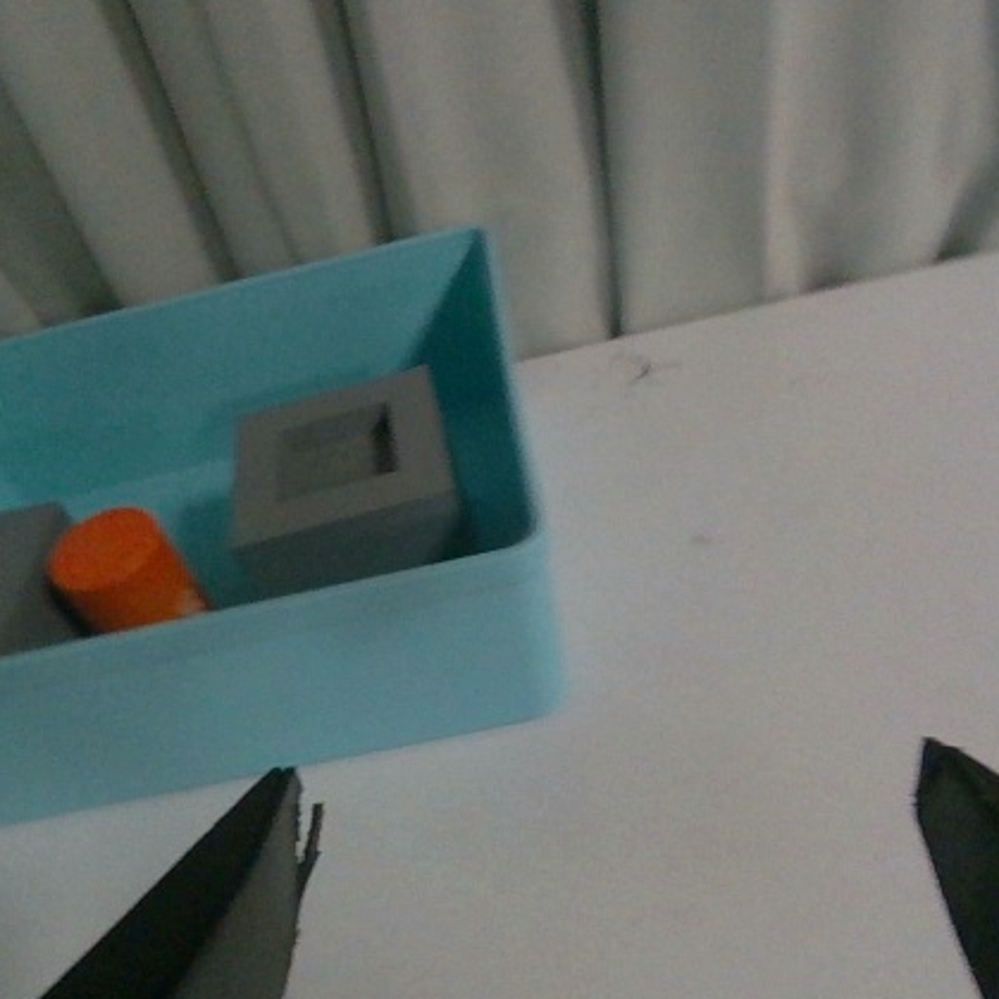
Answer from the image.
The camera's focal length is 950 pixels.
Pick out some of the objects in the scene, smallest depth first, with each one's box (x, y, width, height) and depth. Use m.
- orange cylinder: [48, 508, 162, 124], 0.371 m
- gray block: [231, 367, 232, 229], 0.384 m

